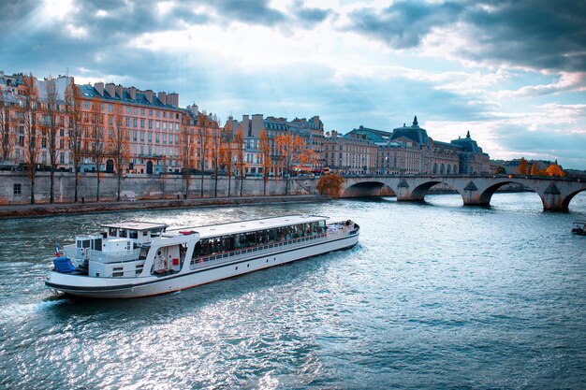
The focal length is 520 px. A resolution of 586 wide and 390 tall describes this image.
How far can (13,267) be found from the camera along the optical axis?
30031 millimetres

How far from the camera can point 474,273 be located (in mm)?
34562

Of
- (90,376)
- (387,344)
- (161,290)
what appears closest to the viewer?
(90,376)

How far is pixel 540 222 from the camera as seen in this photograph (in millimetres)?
65062

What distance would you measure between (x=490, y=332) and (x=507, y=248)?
23.9 metres

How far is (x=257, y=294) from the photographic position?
90.7 ft

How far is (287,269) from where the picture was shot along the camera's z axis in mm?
34219

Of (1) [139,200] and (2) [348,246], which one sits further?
(1) [139,200]

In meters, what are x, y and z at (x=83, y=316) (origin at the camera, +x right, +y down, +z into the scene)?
(-9.27, 5.39, 22.88)

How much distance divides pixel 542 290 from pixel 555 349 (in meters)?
9.75

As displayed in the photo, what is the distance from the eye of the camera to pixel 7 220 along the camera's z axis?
160ft

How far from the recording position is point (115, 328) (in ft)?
70.8

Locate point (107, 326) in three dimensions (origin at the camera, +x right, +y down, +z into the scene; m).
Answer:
(-7.84, 5.57, 21.80)

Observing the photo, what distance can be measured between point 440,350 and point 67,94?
5662 centimetres

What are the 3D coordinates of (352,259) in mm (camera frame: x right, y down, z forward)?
(4427, 4811, 38469)

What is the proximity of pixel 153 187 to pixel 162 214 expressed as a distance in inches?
656

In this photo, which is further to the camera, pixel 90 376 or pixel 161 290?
pixel 161 290

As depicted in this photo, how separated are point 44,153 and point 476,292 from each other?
63412 mm

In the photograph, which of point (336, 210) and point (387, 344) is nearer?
point (387, 344)

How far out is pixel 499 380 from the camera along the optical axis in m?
18.4

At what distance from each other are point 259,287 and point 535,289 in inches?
641

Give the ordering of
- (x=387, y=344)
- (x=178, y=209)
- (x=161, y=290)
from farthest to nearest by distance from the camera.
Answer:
(x=178, y=209) → (x=161, y=290) → (x=387, y=344)

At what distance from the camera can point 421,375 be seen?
18.5 meters
